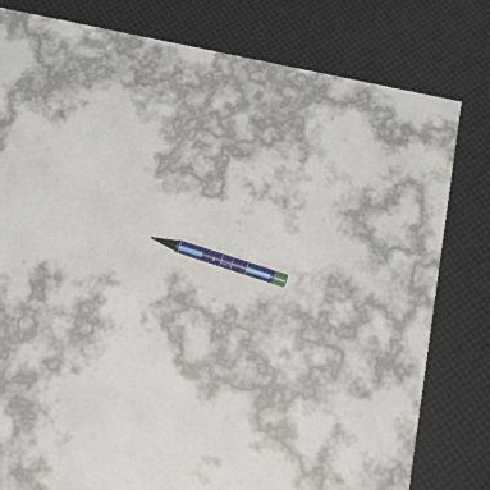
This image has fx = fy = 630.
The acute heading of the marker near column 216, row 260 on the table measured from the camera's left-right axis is 17 degrees.
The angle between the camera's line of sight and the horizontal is 75 degrees.
